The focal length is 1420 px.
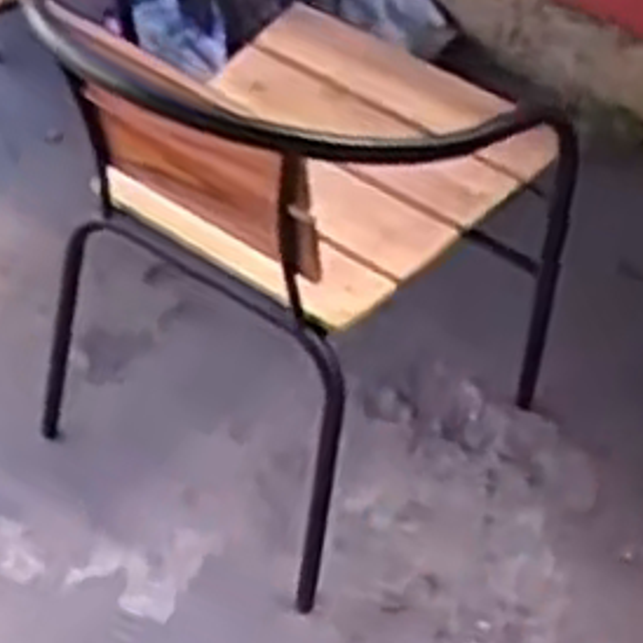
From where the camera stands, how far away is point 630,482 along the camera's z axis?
1.88 metres

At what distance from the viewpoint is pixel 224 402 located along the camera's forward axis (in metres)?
1.86

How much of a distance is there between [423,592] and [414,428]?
0.25 m

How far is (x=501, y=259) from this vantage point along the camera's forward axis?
1.78 metres

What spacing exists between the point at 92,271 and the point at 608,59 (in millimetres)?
903

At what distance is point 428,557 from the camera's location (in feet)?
5.86

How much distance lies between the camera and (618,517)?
5.938 feet

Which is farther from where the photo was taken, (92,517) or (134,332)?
(134,332)

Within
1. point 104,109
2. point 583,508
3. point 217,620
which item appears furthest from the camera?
point 583,508

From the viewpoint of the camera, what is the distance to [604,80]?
2.40 meters

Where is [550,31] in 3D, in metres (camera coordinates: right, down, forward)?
(0.351, -0.444, 2.251)

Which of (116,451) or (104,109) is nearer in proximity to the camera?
(104,109)

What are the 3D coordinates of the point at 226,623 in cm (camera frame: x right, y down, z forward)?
(-11.1, 35.4, 164.9)

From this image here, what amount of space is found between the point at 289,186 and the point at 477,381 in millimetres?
683

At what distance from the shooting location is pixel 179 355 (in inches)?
75.56

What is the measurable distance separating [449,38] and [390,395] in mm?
805

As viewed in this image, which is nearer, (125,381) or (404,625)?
(404,625)

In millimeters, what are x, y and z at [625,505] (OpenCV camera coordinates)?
(392, 238, 1845)

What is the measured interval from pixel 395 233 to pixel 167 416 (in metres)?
0.46

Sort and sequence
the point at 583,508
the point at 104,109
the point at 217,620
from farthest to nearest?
1. the point at 583,508
2. the point at 217,620
3. the point at 104,109

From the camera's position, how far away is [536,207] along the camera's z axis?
5.474ft

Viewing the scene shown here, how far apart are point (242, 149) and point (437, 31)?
1213 millimetres

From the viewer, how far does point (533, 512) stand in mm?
1818
